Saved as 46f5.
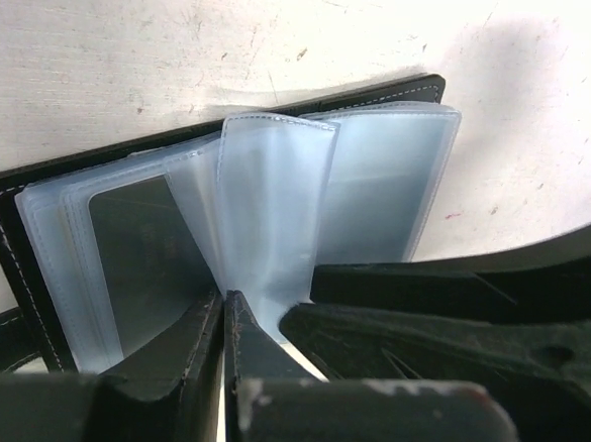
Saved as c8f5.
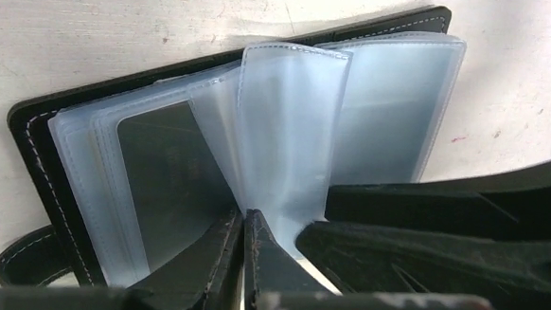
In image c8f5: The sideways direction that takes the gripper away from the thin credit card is right.
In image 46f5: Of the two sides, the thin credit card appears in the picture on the left.
